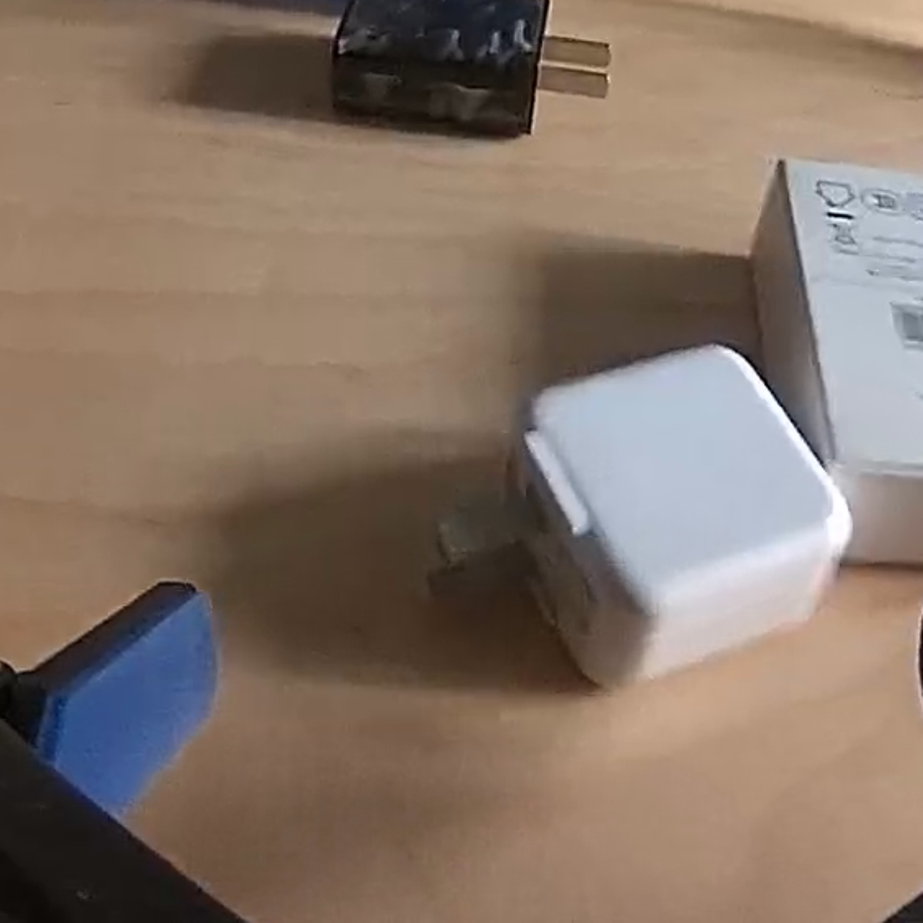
hey, quick one: which side does the white charger need to scoot toward to be centred horizontally in the picture?
A: left B: right
=> A
Is the white charger narrow enough to fit in the gripper, which opens to 110 mm?
A: Yes B: No
=> A
